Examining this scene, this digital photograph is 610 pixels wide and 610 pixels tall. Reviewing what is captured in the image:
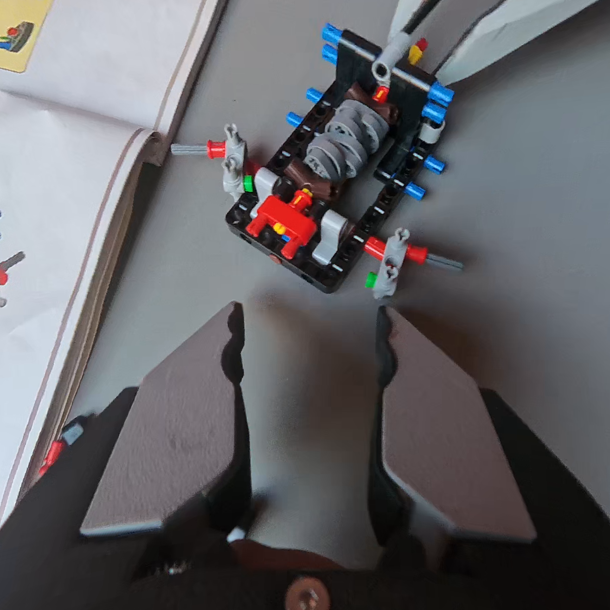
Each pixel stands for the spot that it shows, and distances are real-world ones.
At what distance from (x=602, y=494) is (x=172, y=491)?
0.533 ft

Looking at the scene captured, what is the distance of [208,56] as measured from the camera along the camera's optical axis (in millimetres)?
201

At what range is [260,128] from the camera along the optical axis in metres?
0.188

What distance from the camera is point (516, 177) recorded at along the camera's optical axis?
6.89 inches

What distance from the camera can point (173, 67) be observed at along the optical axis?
0.632ft

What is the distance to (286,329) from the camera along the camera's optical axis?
160 mm

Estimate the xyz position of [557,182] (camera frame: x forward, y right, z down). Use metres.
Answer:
(0.173, 0.114, -0.054)

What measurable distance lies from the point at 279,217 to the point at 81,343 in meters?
0.098

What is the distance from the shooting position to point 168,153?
18.7 cm

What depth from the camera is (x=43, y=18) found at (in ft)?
0.665

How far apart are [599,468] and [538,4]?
0.170 m

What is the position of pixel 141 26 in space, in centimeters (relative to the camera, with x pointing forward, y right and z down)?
(20.0, -8.0, -13.4)

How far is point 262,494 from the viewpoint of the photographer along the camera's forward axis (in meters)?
0.142

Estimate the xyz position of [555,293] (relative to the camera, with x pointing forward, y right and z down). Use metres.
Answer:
(0.159, 0.108, -0.004)

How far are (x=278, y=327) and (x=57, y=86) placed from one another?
0.158m

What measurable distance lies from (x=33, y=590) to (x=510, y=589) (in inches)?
2.75

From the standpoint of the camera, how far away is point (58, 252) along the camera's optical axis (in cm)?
16.0
